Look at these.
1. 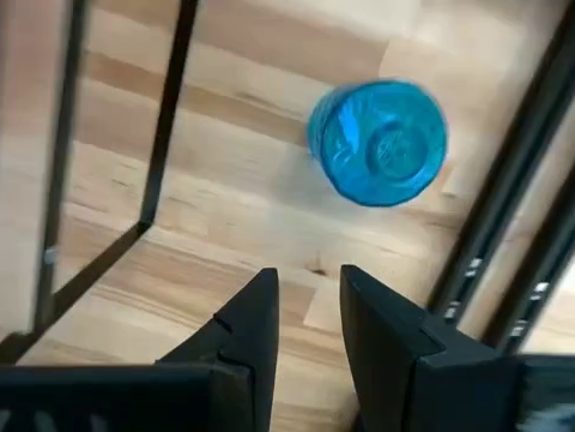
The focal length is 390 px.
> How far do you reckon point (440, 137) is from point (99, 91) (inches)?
About 8.6 inches.
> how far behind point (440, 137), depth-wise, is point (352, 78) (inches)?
About 3.3 inches.
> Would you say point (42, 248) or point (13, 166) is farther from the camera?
Point (13, 166).
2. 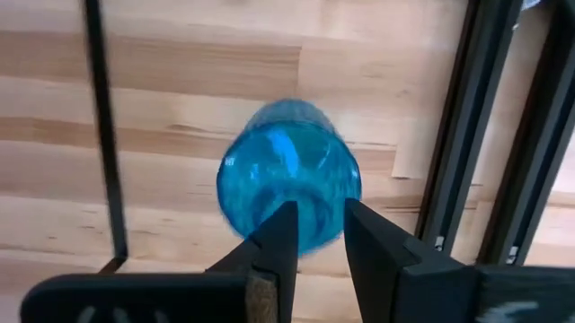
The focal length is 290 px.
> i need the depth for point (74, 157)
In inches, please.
About 8.2 inches.
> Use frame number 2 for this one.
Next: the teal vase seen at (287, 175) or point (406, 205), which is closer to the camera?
The teal vase seen at (287, 175).
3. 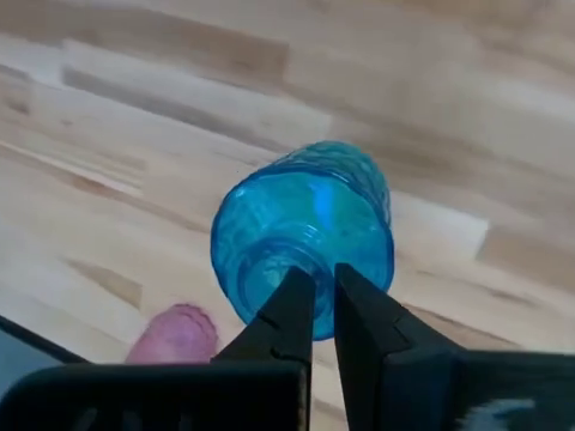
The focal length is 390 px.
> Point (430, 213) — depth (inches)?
About 12.4 inches.
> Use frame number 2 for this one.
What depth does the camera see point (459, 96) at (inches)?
About 7.3 inches.
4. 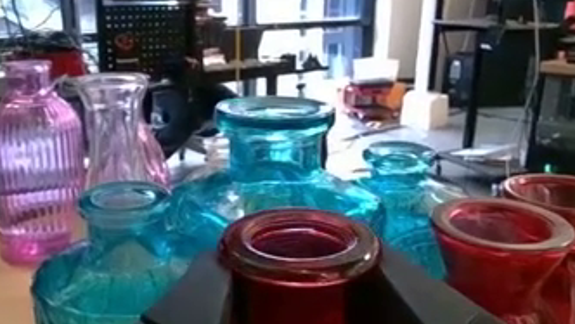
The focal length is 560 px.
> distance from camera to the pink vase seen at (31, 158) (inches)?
About 13.5 inches.
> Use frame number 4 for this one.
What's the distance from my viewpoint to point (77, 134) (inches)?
About 14.2 inches.
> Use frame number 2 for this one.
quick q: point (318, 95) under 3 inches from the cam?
No.
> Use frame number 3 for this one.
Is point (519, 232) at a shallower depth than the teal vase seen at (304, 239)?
No.
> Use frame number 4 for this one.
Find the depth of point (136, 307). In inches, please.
About 6.3 inches.
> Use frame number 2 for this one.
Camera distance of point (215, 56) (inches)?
About 7.5 inches.
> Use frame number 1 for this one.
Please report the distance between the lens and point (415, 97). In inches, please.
About 7.2 inches.
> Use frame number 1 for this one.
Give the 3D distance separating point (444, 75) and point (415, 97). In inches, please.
About 4.0 inches.
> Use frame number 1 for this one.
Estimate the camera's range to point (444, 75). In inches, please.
About 10.4 inches.
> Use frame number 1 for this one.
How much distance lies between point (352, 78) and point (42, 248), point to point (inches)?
About 8.3 inches.
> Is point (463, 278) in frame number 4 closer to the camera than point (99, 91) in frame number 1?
Yes.
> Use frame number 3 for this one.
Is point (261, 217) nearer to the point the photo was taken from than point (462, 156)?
Yes.
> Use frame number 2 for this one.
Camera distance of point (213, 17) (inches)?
About 7.2 inches.
